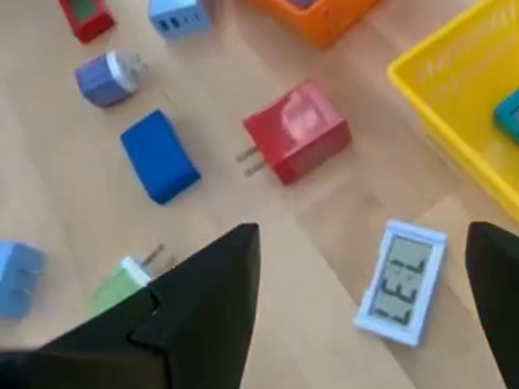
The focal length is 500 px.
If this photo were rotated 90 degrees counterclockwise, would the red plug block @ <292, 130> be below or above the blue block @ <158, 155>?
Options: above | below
above
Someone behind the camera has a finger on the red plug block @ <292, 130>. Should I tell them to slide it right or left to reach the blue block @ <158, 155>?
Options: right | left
left
